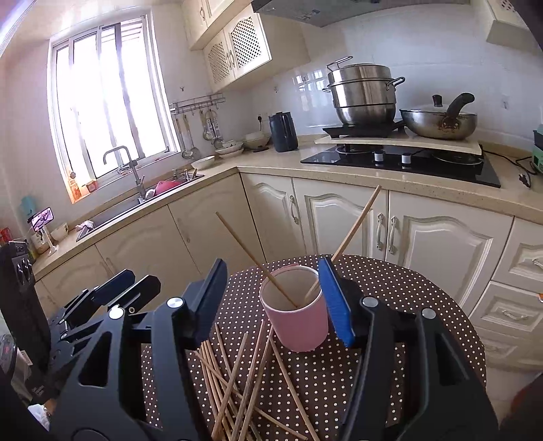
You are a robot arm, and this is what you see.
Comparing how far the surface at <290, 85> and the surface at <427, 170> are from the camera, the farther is the surface at <290, 85>.
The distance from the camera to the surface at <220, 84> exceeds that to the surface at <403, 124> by 63 centimeters.
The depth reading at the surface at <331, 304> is 9 centimeters.
